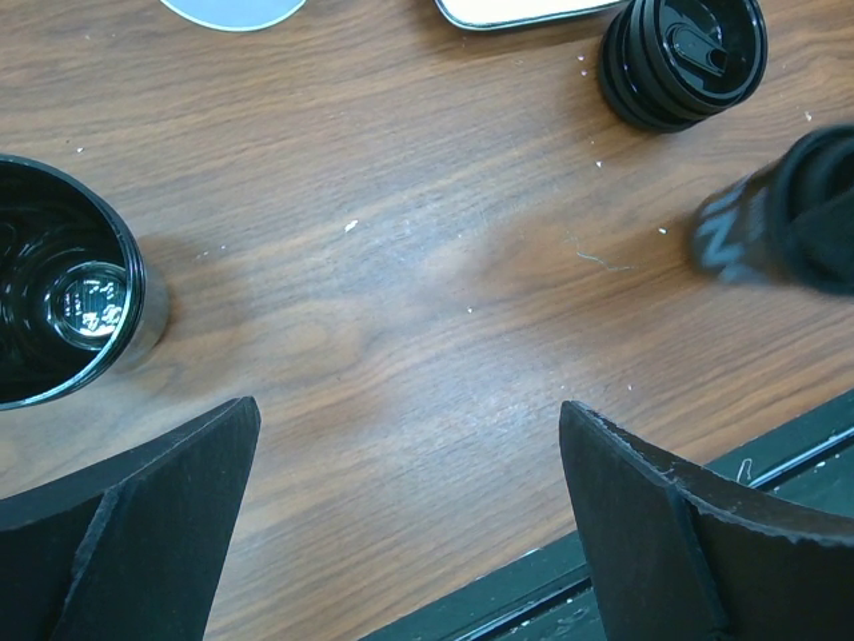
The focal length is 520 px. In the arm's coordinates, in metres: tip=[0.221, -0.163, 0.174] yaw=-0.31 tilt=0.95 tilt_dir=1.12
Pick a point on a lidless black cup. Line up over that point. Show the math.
Lidless black cup: at (60, 301)
Going straight down, the gripper lands at: (362, 391)
Offset right in the image ≈ -0.153 m
Offset up in the image ≈ 0.044 m
Image right, in the arm's axes = (cos(yaw), sin(yaw)) = (cos(-0.31), sin(-0.31)) = (0.952, -0.305)
Image up, in the arm's axes = (-sin(yaw), cos(yaw)) = (0.305, 0.952)
Move = offset right * image right + offset up * image up = -0.153 * (0.952, -0.305) + 0.044 * (0.305, 0.952) = (-0.132, 0.089) m
Goal = tip + move = (0.221, -0.163) + (-0.132, 0.089) = (0.089, -0.074) m
Length of the move = sqrt((-0.132)^2 + 0.089^2) = 0.159 m
Lined up to begin with (within 0.02 m)? 0.159 >= 0.02, so no
